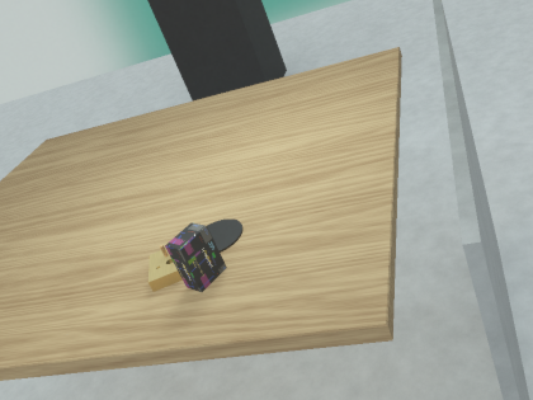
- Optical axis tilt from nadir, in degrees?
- ~61°
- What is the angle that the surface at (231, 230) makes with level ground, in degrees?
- ~0°
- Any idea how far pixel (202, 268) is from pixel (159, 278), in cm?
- ~9.3 centimetres
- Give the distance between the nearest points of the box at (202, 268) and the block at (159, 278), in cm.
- ~2.5 centimetres
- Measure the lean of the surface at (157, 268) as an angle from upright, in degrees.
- ~90°
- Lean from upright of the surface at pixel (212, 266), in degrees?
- ~0°
